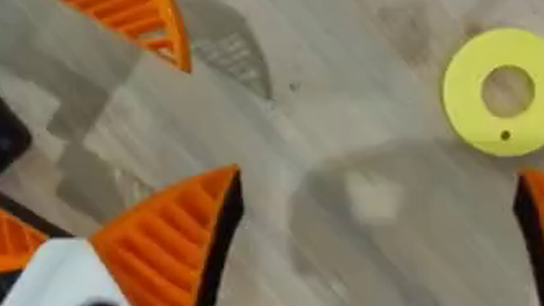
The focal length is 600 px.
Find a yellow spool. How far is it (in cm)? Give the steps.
Location: (507, 91)
Endpoints: (507, 28), (507, 155)
Apparent size = 155 - 28 = 127 px
Physical size ~ 8.7 cm
Depth = focal length * physical size / apparent size = 600 * 8.7 / 127 = 41.1 cm
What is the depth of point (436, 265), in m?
0.437
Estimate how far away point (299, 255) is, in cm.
44.0
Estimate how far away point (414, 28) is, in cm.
43.0
